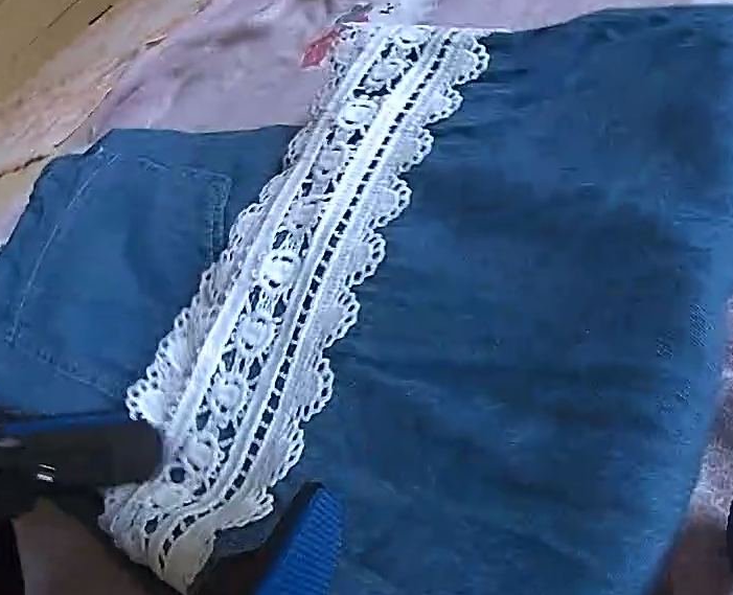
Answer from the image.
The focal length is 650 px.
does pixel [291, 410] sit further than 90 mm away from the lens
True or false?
True.
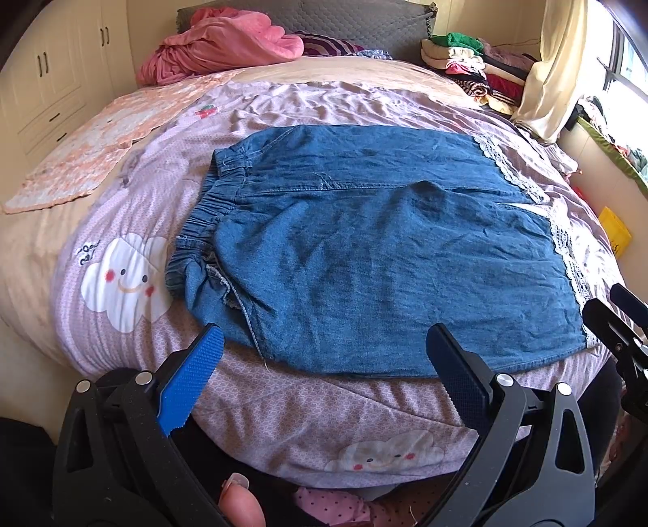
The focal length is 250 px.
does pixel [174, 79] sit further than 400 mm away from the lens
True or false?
True.
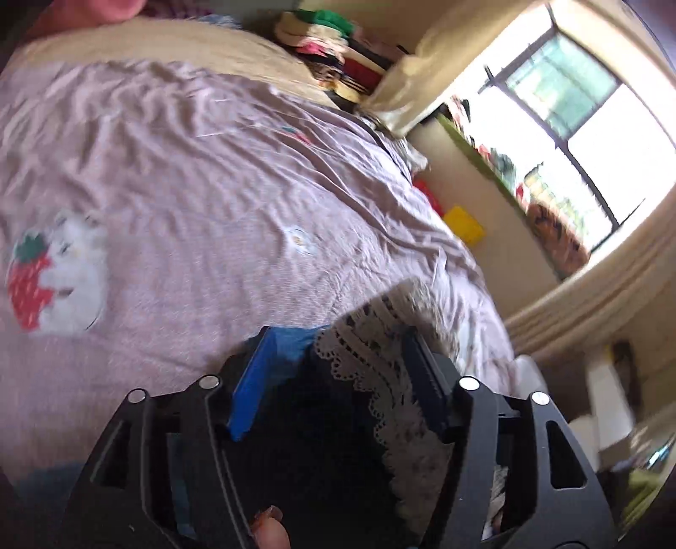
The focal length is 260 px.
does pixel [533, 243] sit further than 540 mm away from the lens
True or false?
True.
